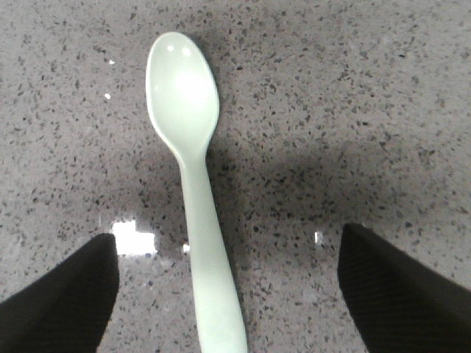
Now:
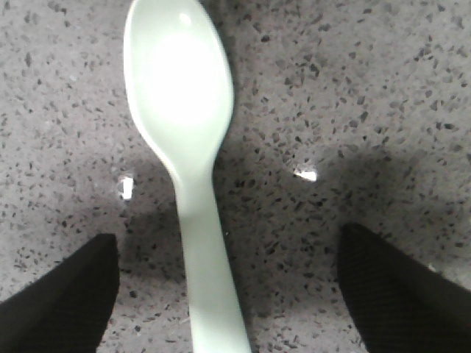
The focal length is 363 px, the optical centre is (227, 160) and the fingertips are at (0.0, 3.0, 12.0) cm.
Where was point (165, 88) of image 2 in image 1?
[173, 99]
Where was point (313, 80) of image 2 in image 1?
[272, 94]
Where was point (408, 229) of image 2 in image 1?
[344, 197]
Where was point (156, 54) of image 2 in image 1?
[167, 77]
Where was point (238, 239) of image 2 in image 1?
[225, 209]
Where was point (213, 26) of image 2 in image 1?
[204, 59]
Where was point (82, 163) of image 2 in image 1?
[112, 156]
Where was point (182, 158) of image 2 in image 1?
[184, 147]
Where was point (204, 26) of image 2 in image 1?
[199, 59]
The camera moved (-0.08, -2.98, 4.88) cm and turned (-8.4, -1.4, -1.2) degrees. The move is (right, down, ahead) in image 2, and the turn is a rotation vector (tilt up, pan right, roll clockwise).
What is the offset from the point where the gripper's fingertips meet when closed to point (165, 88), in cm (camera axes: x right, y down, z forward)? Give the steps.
Same point in image 1: (173, 99)
Lens distortion: small
Corrected for the turn = (173, 99) rotated by (8.4, 1.4, 1.2) degrees = (182, 42)
Parallax in y = 42 - 88 = -46 px
Pixels from centre = 42 - 160 = -118 px
Depth = (focal length * move down - pixels from centre * move ahead) / parallax = (363 * (-2.98) - (-118) * 4.88) / (-46) = (-1081.74 - (-575.84)) / (-46) = -505.9 / (-46) = 11.0 cm
Right of the camera = (x - centre x) * depth / focal length = (165 - 227) * 11.0 / 363 = -1.9 cm
Down from the camera = (y - centre y) * depth / focal length = (88 - 160) * 11.0 / 363 = -2.2 cm
Offset = (right, down, depth) - fingertips = (-1.9, -2.2, 11.0) - (0.0, 3.0, 12.0) = (-1.9, -5.2, -1.0) cm
Between the fingers? no
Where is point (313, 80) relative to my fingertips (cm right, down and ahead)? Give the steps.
Same point in image 1: (272, 94)
Lens distortion: small
Corrected for the turn = (272, 94) rotated by (8.4, 1.4, 1.2) degrees = (285, 38)
Parallax in y = 38 - 80 = -42 px
Pixels from centre = 38 - 160 = -122 px
Depth = (focal length * move down - pixels from centre * move ahead) / parallax = (363 * (-2.98) - (-122) * 4.88) / (-42) = (-1081.74 - (-595.36)) / (-42) = -486.38 / (-42) = 11.6 cm
Right of the camera = (x - centre x) * depth / focal length = (313 - 227) * 11.6 / 363 = 2.7 cm
Down from the camera = (y - centre y) * depth / focal length = (80 - 160) * 11.6 / 363 = -2.6 cm
Offset = (right, down, depth) - fingertips = (2.7, -2.6, 11.6) - (0.0, 3.0, 12.0) = (2.7, -5.6, -0.4) cm
Between the fingers? no
